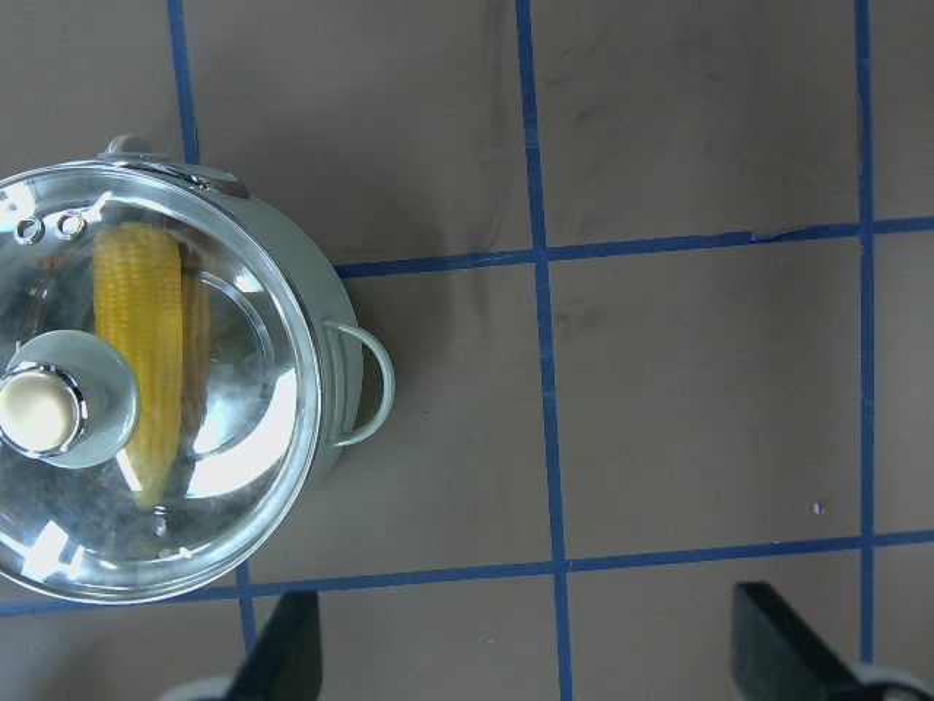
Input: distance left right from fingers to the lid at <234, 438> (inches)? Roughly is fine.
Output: 6 inches left or so.
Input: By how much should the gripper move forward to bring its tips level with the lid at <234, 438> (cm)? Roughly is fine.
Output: 24 centimeters more.
